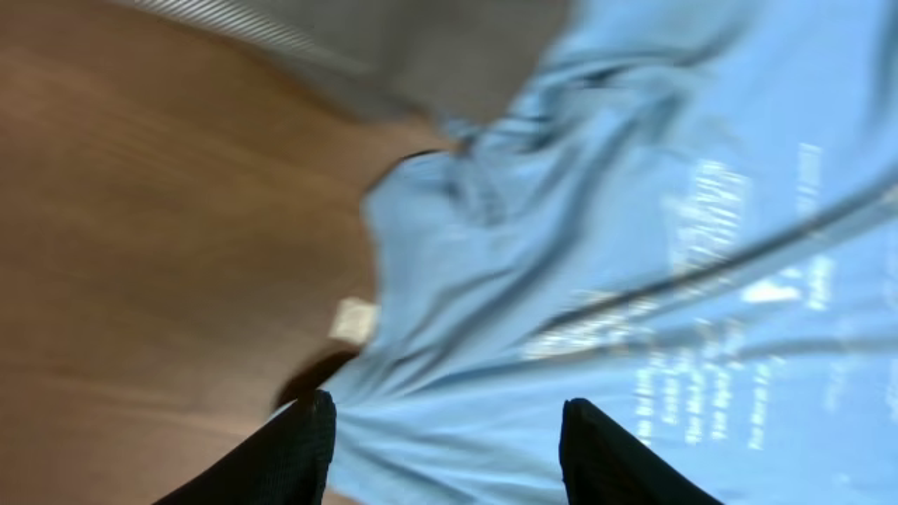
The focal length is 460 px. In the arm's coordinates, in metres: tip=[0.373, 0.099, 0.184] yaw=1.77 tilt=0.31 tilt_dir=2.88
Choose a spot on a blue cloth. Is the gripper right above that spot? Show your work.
Blue cloth: at (637, 264)
Where the gripper would land: (405, 252)
Gap right in the picture ≈ 0.154 m
Gap up in the picture ≈ -0.011 m
Picture right, in the arm's axes = (cos(yaw), sin(yaw)) = (cos(1.77), sin(1.77)) = (-0.198, 0.980)
Picture up, in the arm's axes = (-sin(yaw), cos(yaw)) = (-0.980, -0.198)
Move = gap right × picture right + gap up × picture up = 0.154 × (-0.198, 0.980) + (-0.011) × (-0.980, -0.198) = (-0.020, 0.153) m
New position = tip + move = (0.373, 0.099) + (-0.020, 0.153) = (0.353, 0.252) m
Length of the move = √((-0.020)² + 0.153²) = 0.154 m
Lined up (within 0.02 m)? 0.154 ≥ 0.02, so no
